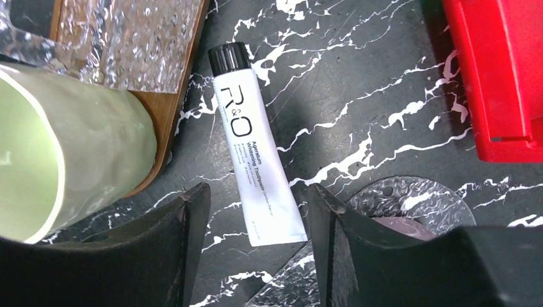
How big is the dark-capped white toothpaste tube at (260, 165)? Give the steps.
Actual span: about 15.8 cm
Edge pixels: (232, 43), (278, 243)
Apparent span = sqrt((278 - 232)^2 + (243 - 43)^2) = 205 px
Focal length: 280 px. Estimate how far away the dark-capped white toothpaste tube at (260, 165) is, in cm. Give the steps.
Depth = focal length * actual span / apparent span = 280 * 15.8 / 205 = 21.6 cm
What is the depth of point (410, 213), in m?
0.223
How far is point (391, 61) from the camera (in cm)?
20.4
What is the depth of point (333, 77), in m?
0.209
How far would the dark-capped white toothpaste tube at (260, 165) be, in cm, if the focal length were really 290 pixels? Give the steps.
Depth = focal length * actual span / apparent span = 290 * 15.8 / 205 = 22.4 cm
